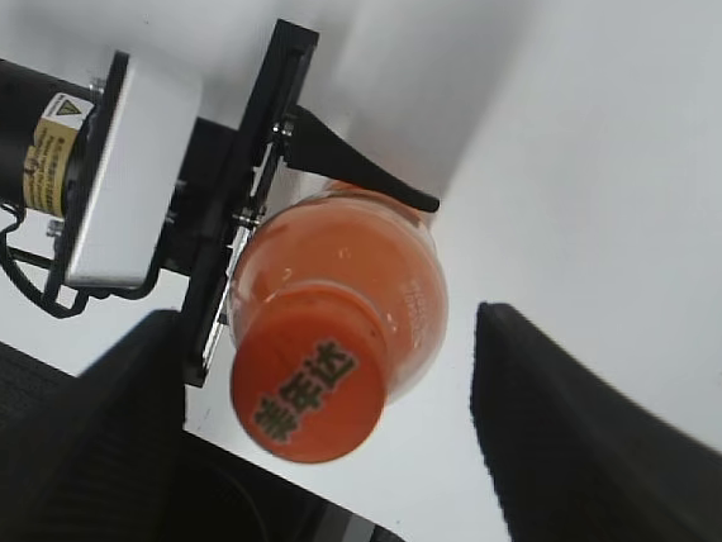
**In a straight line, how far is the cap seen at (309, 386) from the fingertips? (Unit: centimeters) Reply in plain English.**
1 cm.

